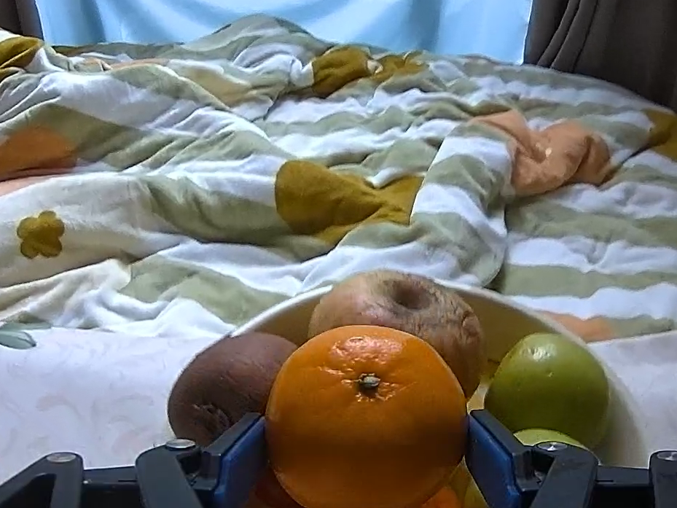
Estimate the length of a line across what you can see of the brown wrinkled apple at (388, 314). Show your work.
Real span: about 6.6 cm
Edges: (329, 292), (485, 351)
Span in the image = sqrt((485 - 329)^2 + (351 - 292)^2) = 167 px
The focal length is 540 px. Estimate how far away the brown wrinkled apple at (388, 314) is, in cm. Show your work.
Distance from the camera = focal length * real span / span in the image = 540 * 6.6 / 167 = 21.3 cm
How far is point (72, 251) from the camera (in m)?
0.576
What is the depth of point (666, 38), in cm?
107.0
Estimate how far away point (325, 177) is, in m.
0.630
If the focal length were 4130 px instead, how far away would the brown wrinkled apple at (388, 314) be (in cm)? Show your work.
Distance from the camera = focal length * real span / span in the image = 4130 * 6.6 / 167 = 163.2 cm
